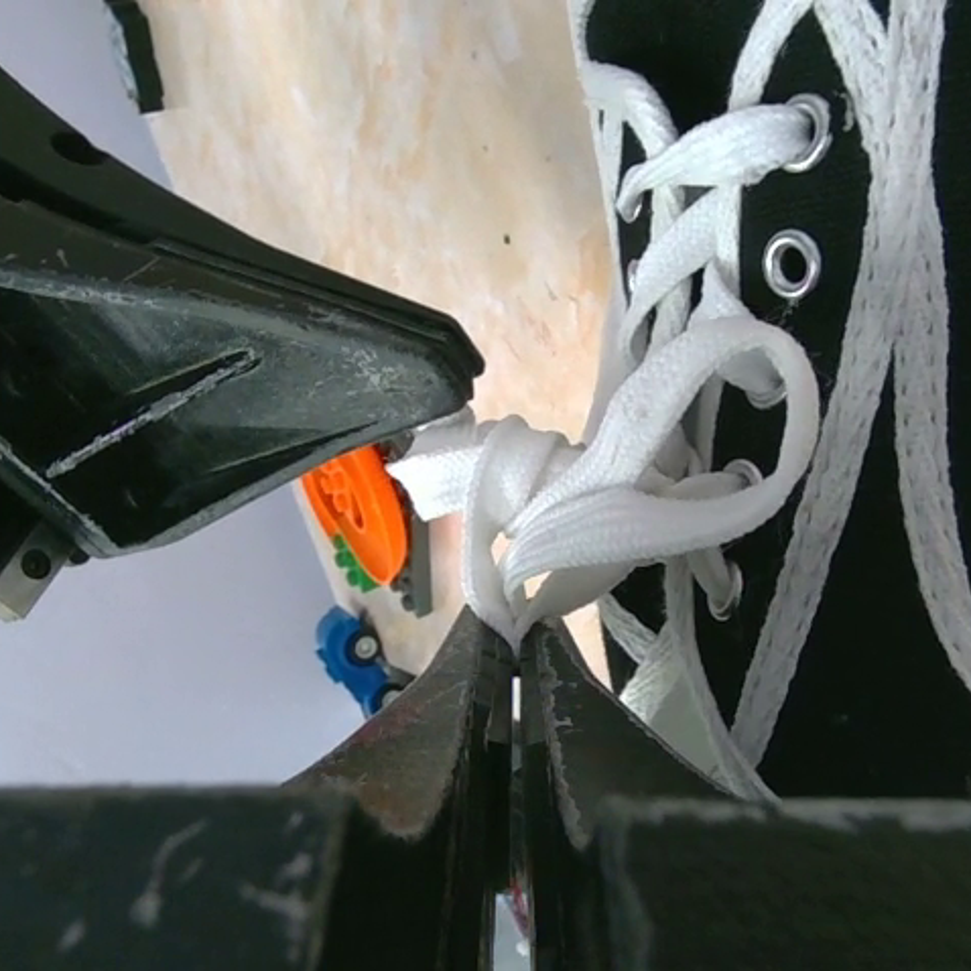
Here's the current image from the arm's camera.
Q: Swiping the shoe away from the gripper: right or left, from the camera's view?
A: right
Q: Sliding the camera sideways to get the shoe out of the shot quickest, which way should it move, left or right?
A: left
